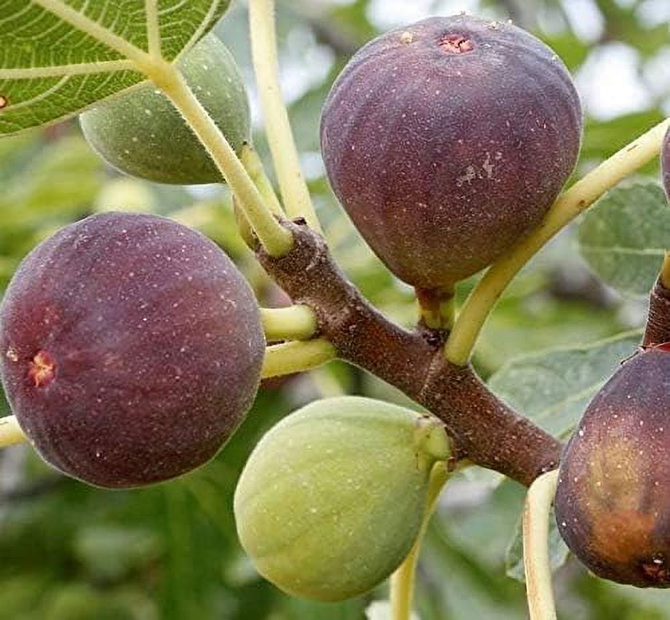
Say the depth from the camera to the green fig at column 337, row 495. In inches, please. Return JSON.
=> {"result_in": 16.0}
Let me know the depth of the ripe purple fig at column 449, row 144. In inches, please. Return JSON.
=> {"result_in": 14.5}
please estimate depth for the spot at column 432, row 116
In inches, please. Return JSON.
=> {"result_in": 14.6}
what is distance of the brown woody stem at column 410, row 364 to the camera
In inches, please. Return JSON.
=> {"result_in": 15.7}
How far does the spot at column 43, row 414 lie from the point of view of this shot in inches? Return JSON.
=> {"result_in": 13.9}
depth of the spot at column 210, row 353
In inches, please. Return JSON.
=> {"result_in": 13.8}
